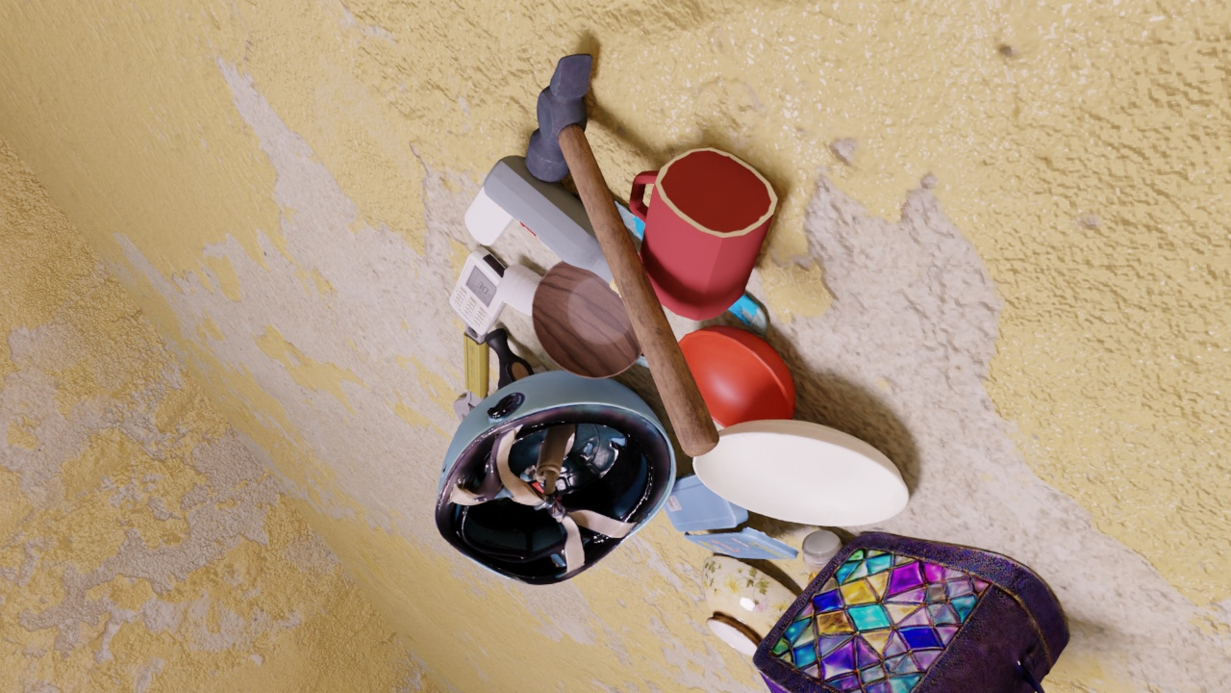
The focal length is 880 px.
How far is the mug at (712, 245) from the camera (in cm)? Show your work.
Edge pixels: (702, 148), (702, 320)
True size across the view ≈ 13.0 cm
Size in pixels = 320 - 148 = 172 px
Depth = focal length * true size / size in pixels = 880 * 13.0 / 172 = 66.5 cm
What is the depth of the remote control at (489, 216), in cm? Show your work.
Edge pixels: (471, 202), (502, 233)
True size across the view ≈ 4.5 cm
Size in pixels = sqrt((502 - 471)^2 + (233 - 202)^2) = 44 px
Depth = focal length * true size / size in pixels = 880 * 4.5 / 44 = 90.0 cm
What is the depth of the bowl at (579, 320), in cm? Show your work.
Edge pixels: (586, 270), (586, 377)
True size across the view ≈ 10.3 cm
Size in pixels = 377 - 270 = 107 px
Depth = focal length * true size / size in pixels = 880 * 10.3 / 107 = 84.7 cm
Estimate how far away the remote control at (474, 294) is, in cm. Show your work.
Edge pixels: (501, 263), (467, 334)
True size across the view ≈ 9.1 cm
Size in pixels = sqrt((501 - 467)^2 + (334 - 263)^2) = 79 px
Depth = focal length * true size / size in pixels = 880 * 9.1 / 79 = 101.4 cm
